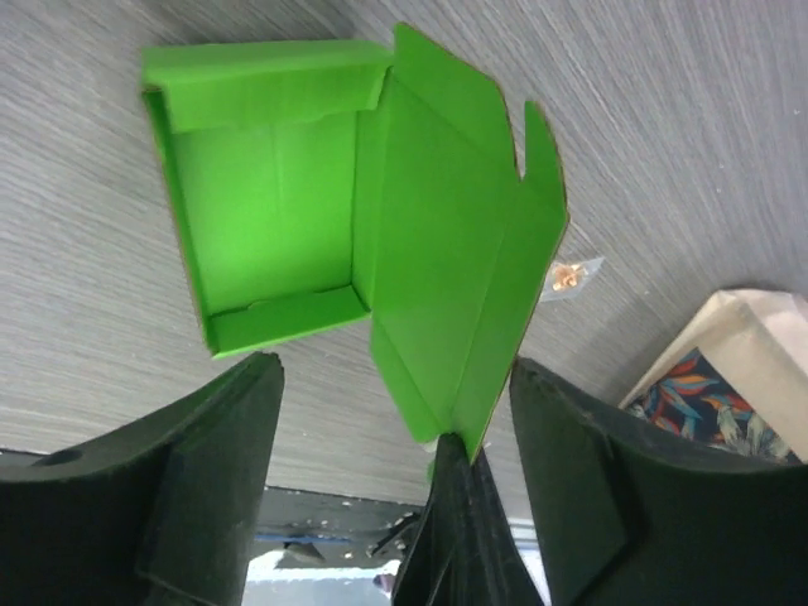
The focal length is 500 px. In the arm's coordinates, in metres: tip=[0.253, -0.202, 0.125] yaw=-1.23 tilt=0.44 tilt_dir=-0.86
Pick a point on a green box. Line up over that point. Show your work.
Green box: at (346, 188)
Going straight down, the gripper lands at: (300, 204)
Gap right in the picture ≈ 0.022 m
Gap up in the picture ≈ 0.003 m
Picture right, in the arm's axes = (cos(yaw), sin(yaw)) = (cos(-1.23), sin(-1.23)) = (0.334, -0.942)
Picture up, in the arm's axes = (-sin(yaw), cos(yaw)) = (0.942, 0.334)
Move = gap right × picture right + gap up × picture up = 0.022 × (0.334, -0.942) + 0.003 × (0.942, 0.334) = (0.010, -0.020) m
Target = tip + move = (0.253, -0.202) + (0.010, -0.020) = (0.263, -0.222) m
Length of the move = √(0.010² + (-0.020)²) = 0.022 m
Lined up before the move (within 0.02 m)? 0.022 ≥ 0.02, so no
